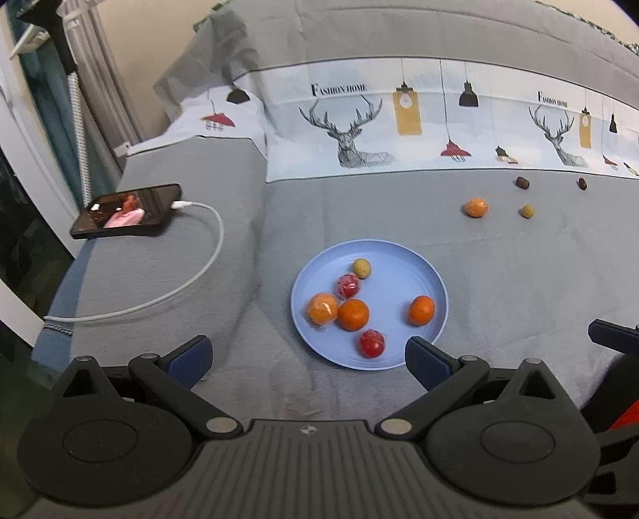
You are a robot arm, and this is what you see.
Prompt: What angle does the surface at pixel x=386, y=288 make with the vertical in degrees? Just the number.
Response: 88

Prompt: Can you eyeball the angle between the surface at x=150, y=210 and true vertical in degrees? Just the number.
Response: 85

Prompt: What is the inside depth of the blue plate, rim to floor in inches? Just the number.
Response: 0.8

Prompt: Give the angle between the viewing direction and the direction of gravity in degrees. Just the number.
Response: 42

